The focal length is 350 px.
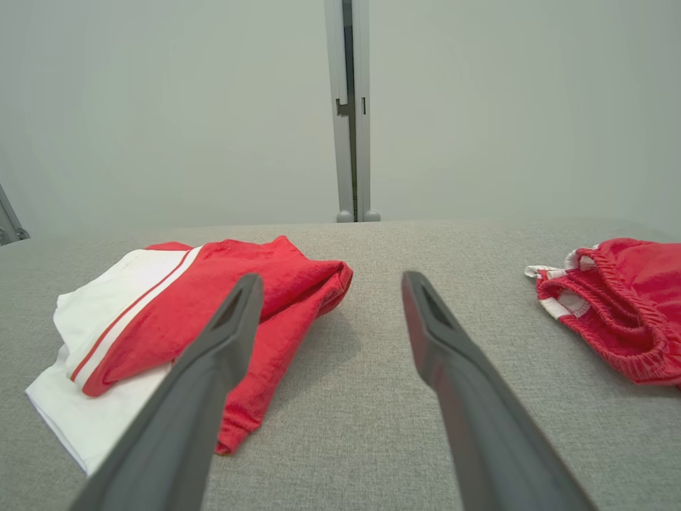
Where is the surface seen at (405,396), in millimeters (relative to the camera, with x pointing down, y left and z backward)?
(97, -44, -243)

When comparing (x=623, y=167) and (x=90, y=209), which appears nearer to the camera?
(x=623, y=167)

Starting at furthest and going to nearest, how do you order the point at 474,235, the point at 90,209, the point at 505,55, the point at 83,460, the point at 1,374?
the point at 90,209 → the point at 505,55 → the point at 474,235 → the point at 1,374 → the point at 83,460

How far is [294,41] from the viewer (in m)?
0.72

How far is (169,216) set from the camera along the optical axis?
925 mm

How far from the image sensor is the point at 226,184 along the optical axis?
87.6 centimetres

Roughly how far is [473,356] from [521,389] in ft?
0.67

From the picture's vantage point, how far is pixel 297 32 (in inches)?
28.04

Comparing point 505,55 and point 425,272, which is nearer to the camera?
point 425,272

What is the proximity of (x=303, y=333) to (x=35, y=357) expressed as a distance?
9.94 inches

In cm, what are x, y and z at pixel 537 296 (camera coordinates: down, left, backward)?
(3.7, -17.9, -32.8)

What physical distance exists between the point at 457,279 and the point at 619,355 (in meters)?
0.14

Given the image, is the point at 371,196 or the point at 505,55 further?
the point at 371,196

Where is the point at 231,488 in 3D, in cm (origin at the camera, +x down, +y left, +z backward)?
(13.6, 6.4, -19.9)

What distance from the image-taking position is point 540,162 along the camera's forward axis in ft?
2.61

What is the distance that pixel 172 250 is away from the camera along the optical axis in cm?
33.4

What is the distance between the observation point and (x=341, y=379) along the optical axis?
0.26 meters

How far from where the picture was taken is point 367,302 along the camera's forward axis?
1.077ft

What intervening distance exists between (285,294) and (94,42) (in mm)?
869

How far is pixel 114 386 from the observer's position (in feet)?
0.82

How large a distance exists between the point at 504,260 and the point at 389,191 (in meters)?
0.50

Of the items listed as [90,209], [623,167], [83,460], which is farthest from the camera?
[90,209]

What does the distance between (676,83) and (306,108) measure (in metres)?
0.74
